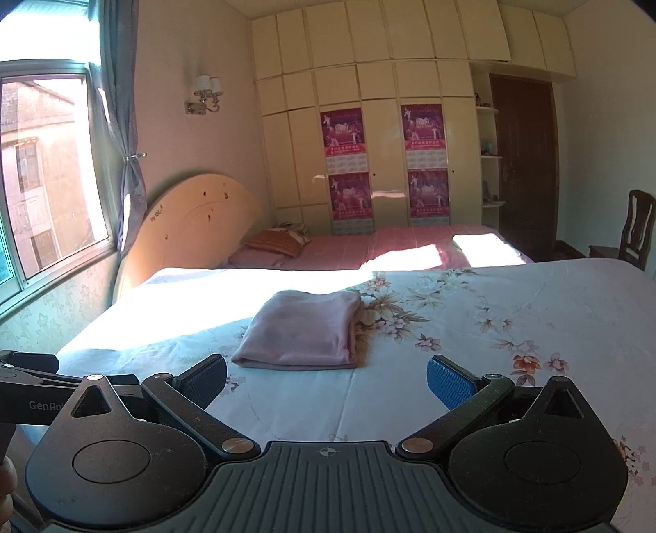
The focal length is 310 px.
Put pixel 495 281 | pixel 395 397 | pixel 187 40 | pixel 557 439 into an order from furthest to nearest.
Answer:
pixel 187 40 → pixel 495 281 → pixel 395 397 → pixel 557 439

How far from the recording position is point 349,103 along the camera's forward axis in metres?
2.497

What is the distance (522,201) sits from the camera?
2.933 m

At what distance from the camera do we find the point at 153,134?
54.15 inches

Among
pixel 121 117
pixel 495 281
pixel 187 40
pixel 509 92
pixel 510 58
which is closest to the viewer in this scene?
pixel 495 281

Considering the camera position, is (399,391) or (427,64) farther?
(427,64)

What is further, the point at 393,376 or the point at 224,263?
the point at 224,263

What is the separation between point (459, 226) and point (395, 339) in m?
1.998

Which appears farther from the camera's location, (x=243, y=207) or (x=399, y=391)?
(x=243, y=207)

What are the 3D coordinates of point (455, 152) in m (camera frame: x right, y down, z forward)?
(1.200, -1.236, 2.527)

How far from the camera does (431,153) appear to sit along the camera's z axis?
8.450ft

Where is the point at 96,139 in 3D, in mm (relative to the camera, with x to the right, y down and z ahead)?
(-1091, -677, 1008)

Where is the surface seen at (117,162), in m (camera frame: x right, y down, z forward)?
(-1.010, -0.579, 1.123)

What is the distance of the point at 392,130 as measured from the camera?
2.544 meters

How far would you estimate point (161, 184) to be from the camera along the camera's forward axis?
4.895 ft

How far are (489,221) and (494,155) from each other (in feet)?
2.374

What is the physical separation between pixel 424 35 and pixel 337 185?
178.5cm

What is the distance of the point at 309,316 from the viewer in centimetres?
66.3

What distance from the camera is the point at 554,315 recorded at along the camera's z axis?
1.864 ft

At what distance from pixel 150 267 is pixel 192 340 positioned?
879 mm

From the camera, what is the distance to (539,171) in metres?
2.756

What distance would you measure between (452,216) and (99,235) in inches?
112.31

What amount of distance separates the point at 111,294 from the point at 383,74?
273.9 cm
